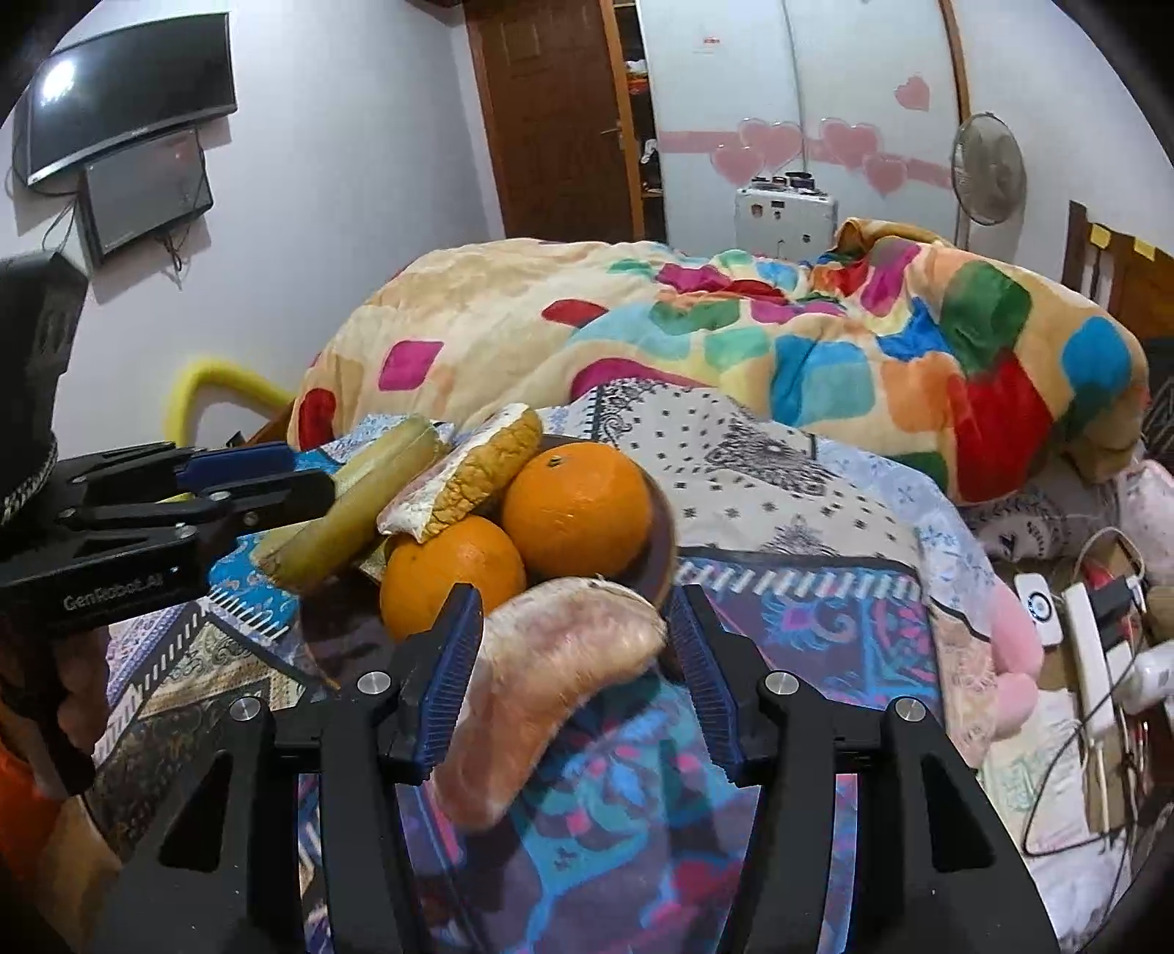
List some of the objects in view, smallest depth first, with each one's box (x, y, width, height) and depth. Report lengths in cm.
- orange fruit: [380, 516, 146, 124], 15.7 cm
- orange fruit: [501, 443, 151, 135], 17.7 cm
- brown round plate: [301, 435, 376, 247], 19.6 cm
- colorful blanket: [289, 220, 858, 283], 44.9 cm
- white box: [735, 178, 104, 83], 125.1 cm

